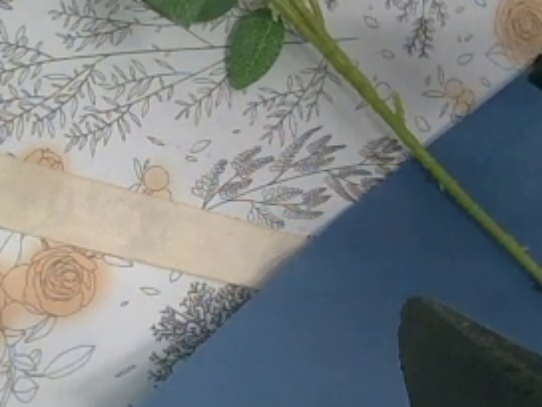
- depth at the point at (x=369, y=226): 337 millimeters.
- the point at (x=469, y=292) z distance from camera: 362 millimeters.
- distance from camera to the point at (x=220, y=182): 307 millimeters.
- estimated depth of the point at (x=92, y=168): 284 millimeters.
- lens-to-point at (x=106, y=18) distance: 284 millimeters.
